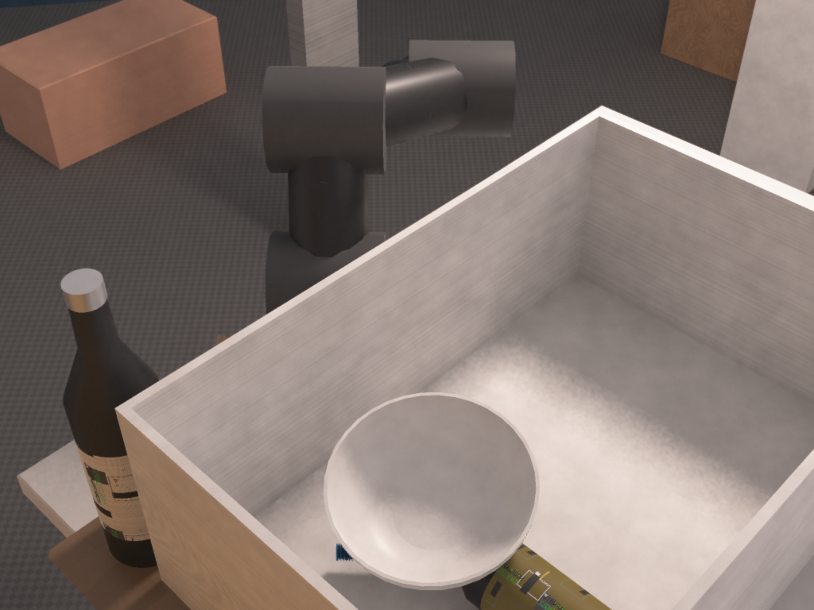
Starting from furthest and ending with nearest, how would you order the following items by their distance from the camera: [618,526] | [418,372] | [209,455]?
[418,372] > [618,526] > [209,455]

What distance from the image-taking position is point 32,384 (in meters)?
2.20

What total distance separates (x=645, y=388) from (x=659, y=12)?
108.81 inches

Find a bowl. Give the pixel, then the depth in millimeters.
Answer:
(432, 491), 897 millimeters

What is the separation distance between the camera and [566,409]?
1.06m

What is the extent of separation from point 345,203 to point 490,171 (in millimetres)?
1829

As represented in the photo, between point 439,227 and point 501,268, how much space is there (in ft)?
0.48

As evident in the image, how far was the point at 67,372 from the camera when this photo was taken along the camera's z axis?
222.7 cm

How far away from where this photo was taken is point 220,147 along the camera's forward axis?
290.4 cm

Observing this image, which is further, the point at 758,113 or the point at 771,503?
the point at 758,113

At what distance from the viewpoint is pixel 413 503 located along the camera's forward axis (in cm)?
89.0

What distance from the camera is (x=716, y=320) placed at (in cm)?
110.3

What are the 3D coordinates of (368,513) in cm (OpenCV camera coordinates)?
(-3.3, 17.8, 88.1)

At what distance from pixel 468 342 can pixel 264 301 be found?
53.52 inches

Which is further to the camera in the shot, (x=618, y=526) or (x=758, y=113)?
(x=758, y=113)

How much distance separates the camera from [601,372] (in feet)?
3.62

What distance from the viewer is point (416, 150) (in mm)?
2890

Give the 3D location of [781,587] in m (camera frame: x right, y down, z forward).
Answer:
(0.318, 0.240, 0.878)
